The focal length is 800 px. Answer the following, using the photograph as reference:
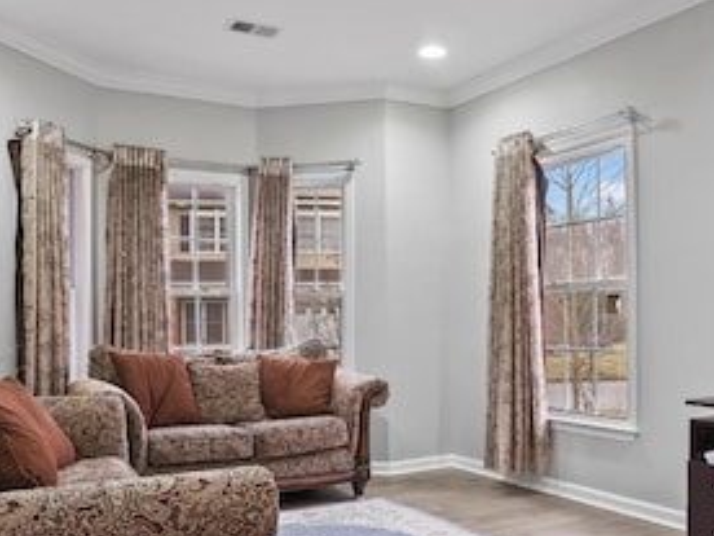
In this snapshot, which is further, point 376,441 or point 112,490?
point 376,441

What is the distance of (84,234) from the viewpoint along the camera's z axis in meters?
5.64

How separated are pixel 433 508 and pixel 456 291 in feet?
5.98

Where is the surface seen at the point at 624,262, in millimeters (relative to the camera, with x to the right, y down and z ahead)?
(1575, -30, 4524)

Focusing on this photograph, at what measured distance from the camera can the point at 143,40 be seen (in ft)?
17.1

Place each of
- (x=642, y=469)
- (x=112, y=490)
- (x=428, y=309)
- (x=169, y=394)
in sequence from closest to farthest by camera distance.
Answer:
(x=112, y=490), (x=642, y=469), (x=169, y=394), (x=428, y=309)

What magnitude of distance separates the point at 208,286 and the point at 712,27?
393 cm

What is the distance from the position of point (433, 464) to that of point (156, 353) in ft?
6.99

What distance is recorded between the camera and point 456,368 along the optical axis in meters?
5.89

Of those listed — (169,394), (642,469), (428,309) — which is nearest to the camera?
(642,469)

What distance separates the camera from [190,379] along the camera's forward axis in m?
5.28

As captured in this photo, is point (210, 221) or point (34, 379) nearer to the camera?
point (34, 379)

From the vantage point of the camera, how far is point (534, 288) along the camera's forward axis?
16.4 feet

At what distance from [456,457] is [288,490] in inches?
56.5

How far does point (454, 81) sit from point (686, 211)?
7.64 feet

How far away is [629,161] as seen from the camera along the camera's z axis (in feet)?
14.6

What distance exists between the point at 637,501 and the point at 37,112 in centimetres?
431

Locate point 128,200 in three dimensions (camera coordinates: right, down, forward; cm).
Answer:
(-154, -45, 573)

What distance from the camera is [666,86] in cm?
423

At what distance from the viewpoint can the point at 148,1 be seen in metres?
4.57

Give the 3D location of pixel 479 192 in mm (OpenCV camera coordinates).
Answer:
(907, -539, 5732)

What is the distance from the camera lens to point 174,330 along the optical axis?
241 inches
